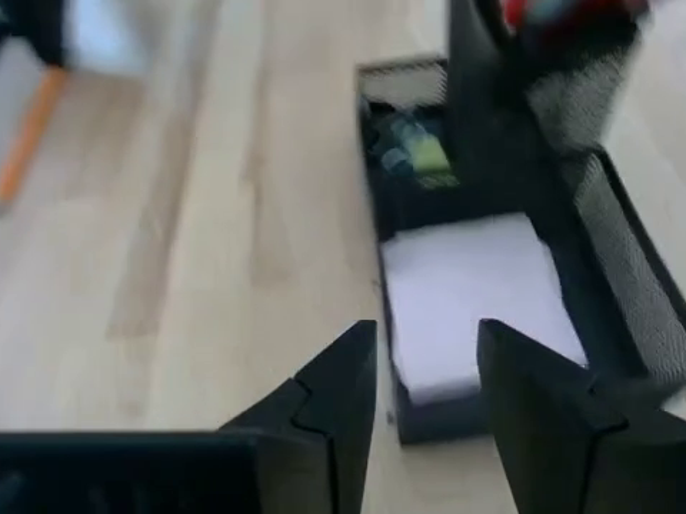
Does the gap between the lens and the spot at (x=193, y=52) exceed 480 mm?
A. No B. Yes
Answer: A
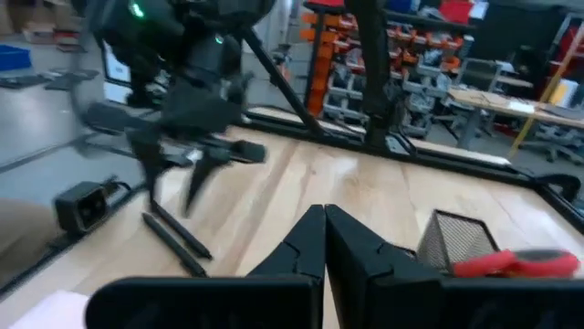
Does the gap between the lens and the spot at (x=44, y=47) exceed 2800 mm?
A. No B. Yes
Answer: B
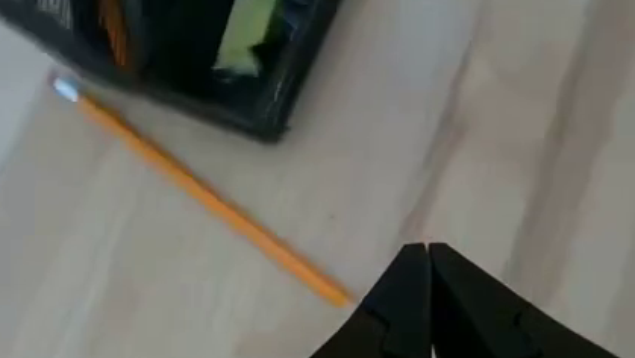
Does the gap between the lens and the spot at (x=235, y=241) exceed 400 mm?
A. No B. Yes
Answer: A
